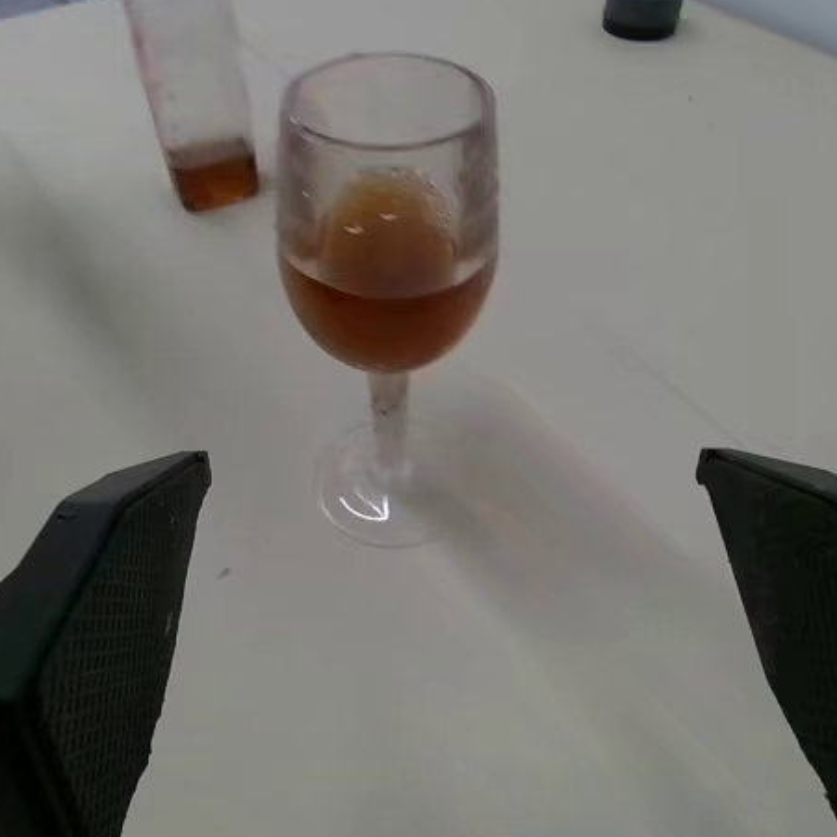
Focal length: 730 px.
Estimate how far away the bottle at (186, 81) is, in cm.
42.5
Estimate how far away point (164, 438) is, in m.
0.35
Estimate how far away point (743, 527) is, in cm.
9.3
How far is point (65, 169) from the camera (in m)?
0.51
